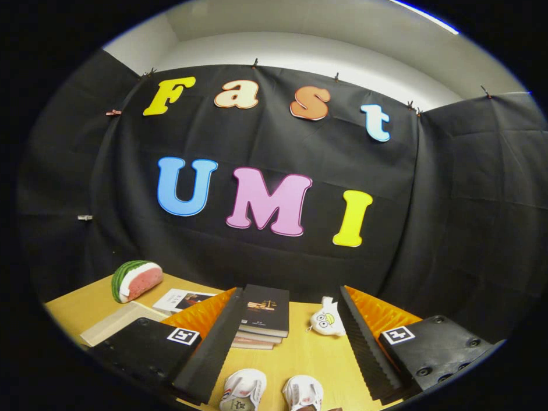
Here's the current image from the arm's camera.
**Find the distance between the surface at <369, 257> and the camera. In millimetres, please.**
I'd estimate 873 mm.

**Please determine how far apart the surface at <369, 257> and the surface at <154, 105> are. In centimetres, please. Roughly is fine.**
Looks like 161 cm.

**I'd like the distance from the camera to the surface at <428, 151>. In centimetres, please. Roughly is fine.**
The depth is 84 cm.

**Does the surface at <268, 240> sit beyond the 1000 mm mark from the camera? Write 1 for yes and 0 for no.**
0

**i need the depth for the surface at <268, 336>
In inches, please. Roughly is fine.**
Approximately 15 in.

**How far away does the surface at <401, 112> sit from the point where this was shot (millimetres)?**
Roughly 896 mm.

